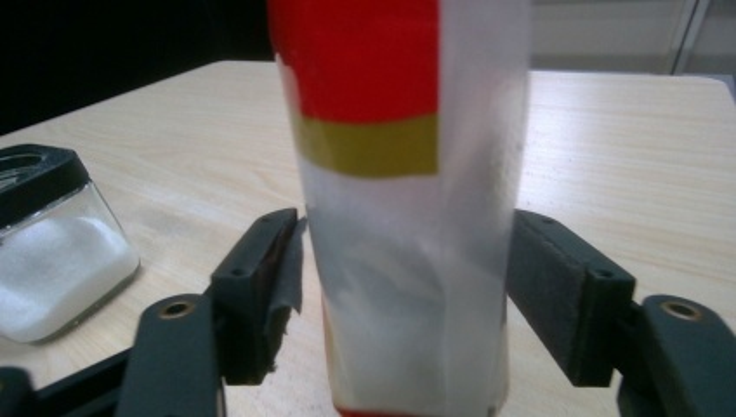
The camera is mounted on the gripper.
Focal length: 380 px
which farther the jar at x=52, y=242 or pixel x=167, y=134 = Pixel x=167, y=134.
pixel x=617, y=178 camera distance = 27 cm.
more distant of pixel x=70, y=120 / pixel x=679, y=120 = Pixel x=70, y=120.
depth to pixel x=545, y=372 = 16 cm.
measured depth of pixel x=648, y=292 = 19 cm.
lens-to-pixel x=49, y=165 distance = 19 cm.
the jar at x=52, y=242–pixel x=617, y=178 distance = 35 cm.
